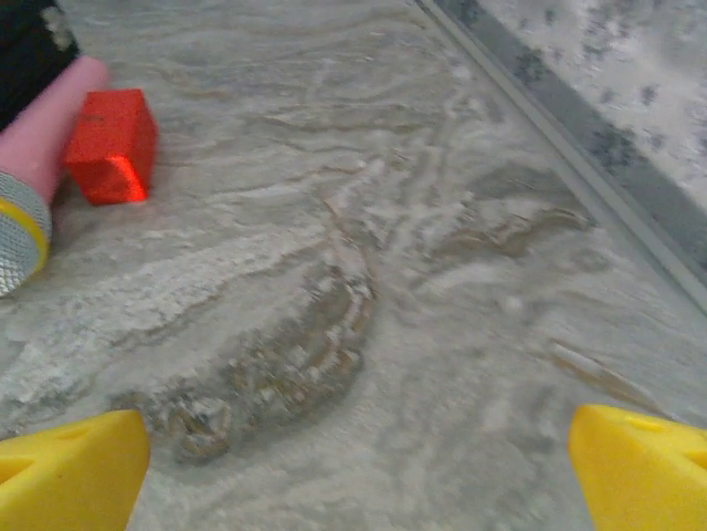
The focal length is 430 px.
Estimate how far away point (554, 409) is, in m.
0.169
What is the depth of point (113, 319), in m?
0.186
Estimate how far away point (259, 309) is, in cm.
19.2
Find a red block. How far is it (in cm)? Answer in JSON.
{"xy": [109, 145], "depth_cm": 20.9}
